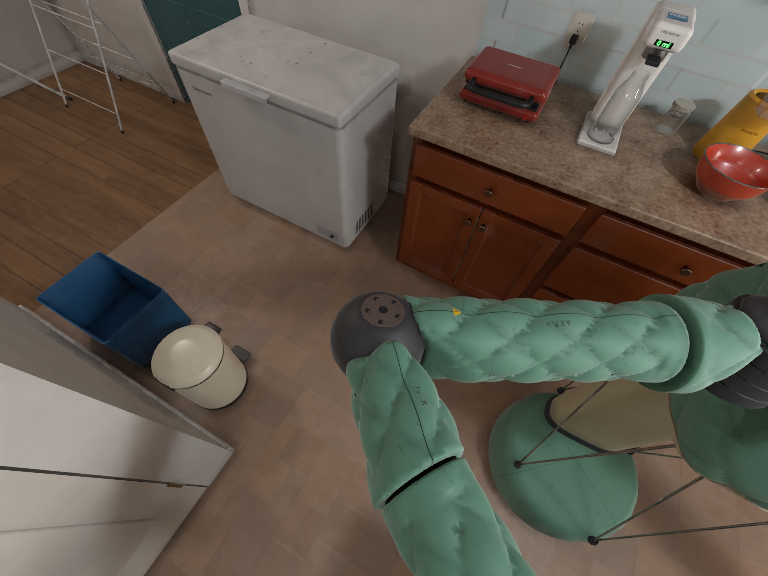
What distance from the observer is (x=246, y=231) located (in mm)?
2060

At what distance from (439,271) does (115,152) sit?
2416 millimetres

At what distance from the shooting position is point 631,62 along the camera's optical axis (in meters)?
1.043

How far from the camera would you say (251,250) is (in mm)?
1986

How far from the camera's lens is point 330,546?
1274 mm

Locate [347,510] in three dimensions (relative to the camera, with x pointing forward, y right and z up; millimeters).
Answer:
(1337, -144, -880)

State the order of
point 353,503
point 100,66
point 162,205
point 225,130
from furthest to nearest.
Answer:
point 100,66
point 162,205
point 225,130
point 353,503

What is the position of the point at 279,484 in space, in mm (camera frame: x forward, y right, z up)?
(1370, -424, -797)

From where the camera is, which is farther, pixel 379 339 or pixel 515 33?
pixel 515 33

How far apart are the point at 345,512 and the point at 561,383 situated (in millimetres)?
1156

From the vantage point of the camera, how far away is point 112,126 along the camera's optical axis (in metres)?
2.517

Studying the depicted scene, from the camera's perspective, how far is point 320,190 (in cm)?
169.3

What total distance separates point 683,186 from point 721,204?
0.115 m

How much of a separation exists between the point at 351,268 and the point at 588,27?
57.18 inches

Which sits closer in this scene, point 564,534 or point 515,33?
point 564,534

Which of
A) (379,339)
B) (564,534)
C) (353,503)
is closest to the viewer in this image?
(379,339)

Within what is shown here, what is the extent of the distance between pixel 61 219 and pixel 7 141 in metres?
0.990

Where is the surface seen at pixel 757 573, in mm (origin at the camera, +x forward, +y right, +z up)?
(1306, 1443, -1103)

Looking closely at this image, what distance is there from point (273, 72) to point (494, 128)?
962 millimetres

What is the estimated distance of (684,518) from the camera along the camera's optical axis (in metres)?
1.390

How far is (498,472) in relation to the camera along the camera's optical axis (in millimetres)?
1350

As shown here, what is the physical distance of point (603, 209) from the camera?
1.096 meters
